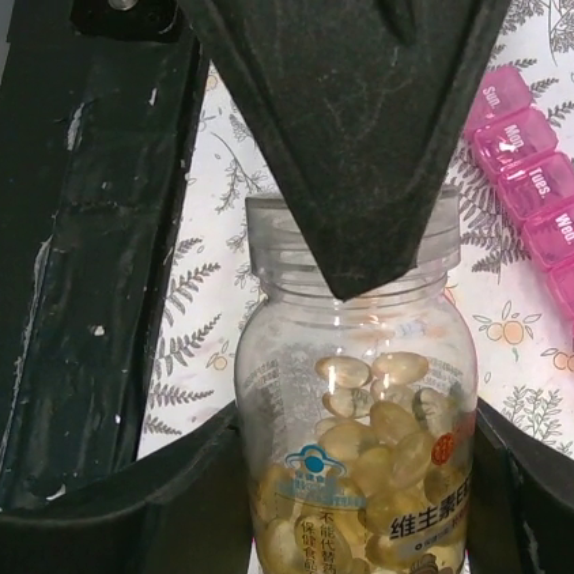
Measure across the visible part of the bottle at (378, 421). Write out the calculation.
Physical span ≈ 4.7 cm
Opposite edges: (240, 427), (474, 417)
Apparent span = sqrt((474 - 240)^2 + (427 - 417)^2) = 234 px
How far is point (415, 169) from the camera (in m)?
0.073
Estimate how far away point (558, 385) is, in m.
0.284
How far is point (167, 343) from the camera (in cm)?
30.0
